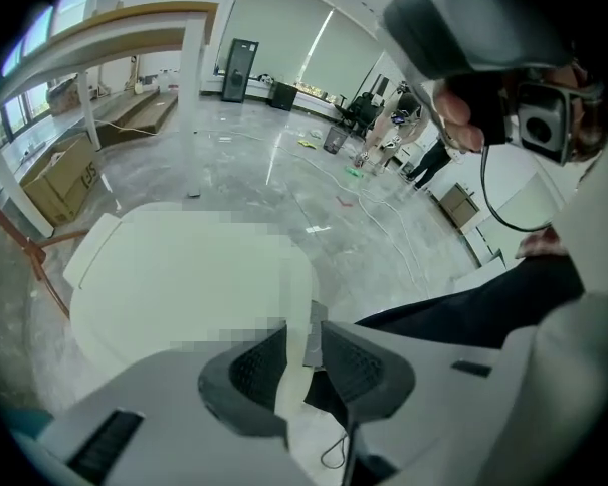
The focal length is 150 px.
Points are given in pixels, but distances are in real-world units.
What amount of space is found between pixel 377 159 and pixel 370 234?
2.309m

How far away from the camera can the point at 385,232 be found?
1.061 m

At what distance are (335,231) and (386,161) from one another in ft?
5.764

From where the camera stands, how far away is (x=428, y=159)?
6.800 feet

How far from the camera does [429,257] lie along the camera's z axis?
116.0 cm

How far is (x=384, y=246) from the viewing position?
0.954 metres

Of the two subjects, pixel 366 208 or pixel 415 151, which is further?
pixel 415 151

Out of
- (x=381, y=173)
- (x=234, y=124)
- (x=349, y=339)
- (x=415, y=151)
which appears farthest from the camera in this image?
(x=415, y=151)

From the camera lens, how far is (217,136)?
104.8 cm

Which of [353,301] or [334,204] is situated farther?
[334,204]

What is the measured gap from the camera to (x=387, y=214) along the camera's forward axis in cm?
125.5

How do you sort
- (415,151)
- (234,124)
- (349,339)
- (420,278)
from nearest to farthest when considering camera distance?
(349,339)
(420,278)
(234,124)
(415,151)

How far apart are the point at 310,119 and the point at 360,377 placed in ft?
11.149

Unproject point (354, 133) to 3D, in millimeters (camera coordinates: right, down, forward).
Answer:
(1214, -2671, 3115)

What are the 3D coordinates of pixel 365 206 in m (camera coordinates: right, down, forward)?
(0.498, -0.300, 1.166)

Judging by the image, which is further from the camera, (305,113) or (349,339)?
(305,113)

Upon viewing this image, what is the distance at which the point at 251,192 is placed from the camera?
79.5cm

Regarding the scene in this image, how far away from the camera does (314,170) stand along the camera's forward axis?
3.922 ft

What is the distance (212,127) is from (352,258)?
170.6 centimetres

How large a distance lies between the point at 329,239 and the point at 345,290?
28.0 cm

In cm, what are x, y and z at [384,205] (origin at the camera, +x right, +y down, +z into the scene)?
(77.0, -36.5, 133.6)

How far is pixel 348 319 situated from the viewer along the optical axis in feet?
1.895

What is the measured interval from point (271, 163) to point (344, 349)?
1.197 metres
